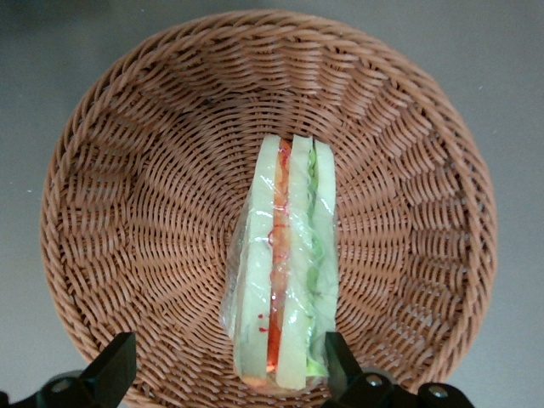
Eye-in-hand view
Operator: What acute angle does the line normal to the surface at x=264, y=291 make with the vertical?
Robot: 21°
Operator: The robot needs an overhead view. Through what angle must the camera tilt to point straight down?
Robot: 8°
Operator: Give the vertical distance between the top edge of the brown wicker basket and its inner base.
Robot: 1.8 in
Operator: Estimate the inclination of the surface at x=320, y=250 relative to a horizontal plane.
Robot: 48°
